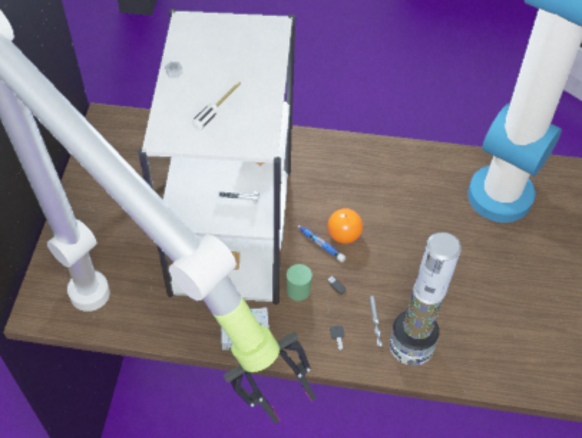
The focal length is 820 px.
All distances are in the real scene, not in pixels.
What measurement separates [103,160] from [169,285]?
0.550m

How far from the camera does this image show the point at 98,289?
62.15 inches

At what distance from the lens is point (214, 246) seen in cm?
105.7

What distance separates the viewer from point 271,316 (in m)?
1.591

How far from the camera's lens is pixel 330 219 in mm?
1674

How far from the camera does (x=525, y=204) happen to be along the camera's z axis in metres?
1.723

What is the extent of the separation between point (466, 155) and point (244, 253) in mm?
558

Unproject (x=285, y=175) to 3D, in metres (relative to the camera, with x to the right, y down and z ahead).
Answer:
(-0.012, -0.093, 1.790)

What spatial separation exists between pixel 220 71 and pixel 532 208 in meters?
0.773

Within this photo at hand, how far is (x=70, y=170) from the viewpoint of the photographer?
180.0 centimetres

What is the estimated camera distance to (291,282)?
157.1 centimetres

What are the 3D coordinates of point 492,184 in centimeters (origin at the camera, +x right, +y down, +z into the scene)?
(41.4, -7.0, 170.6)

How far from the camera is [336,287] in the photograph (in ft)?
5.330

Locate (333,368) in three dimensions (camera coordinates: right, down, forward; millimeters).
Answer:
(79, 281, 1528)

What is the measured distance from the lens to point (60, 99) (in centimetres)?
108.7
